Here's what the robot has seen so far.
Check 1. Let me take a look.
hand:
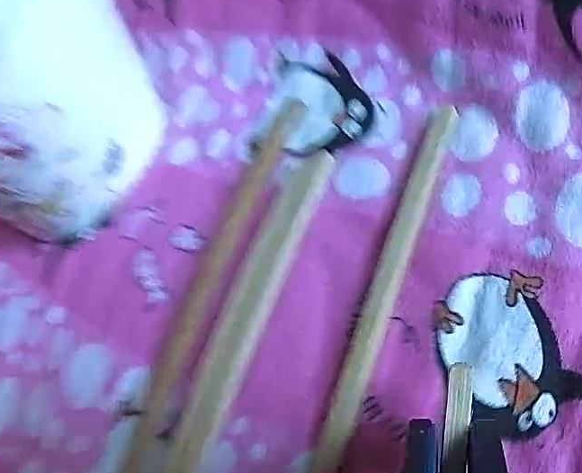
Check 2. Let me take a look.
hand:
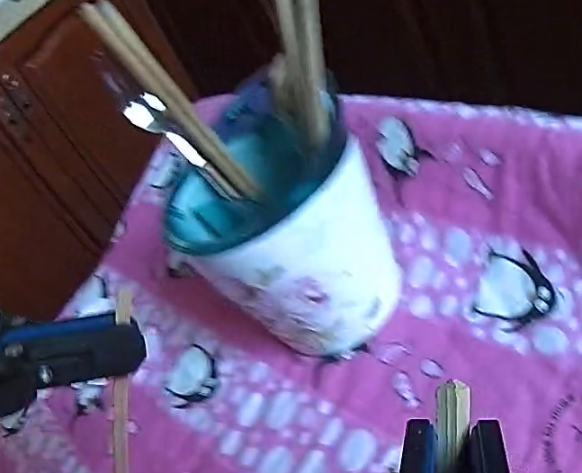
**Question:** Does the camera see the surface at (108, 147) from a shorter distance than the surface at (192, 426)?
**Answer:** No

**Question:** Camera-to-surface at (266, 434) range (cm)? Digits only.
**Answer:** 31.9

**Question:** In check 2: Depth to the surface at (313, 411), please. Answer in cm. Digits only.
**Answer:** 31.4

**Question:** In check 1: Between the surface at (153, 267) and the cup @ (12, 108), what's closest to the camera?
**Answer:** cup @ (12, 108)

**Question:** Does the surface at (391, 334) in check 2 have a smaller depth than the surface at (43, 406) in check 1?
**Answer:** No

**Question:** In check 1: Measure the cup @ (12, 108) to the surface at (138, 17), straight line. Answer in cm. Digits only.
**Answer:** 12.7

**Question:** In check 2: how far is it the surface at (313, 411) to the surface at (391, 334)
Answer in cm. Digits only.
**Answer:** 6.6

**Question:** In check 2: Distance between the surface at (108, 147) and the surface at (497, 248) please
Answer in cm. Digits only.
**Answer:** 119.8

